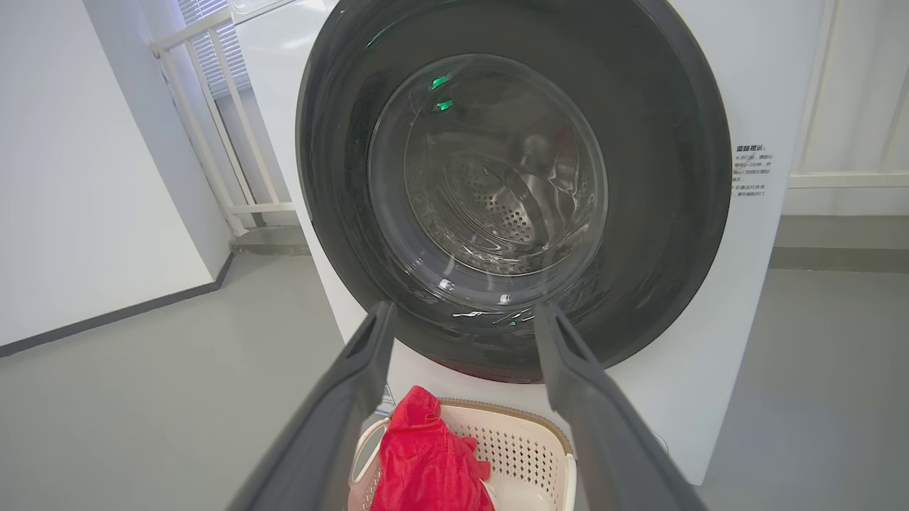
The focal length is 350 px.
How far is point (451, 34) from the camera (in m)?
0.32
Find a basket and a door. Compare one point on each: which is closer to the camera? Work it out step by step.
Basket: pixel (525, 440), depth ≈ 50.5 cm
Door: pixel (682, 212), depth ≈ 28.8 cm
Depths: 28.8 < 50.5
Closer: door
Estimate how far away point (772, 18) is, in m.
0.25
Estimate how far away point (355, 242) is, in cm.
47.9
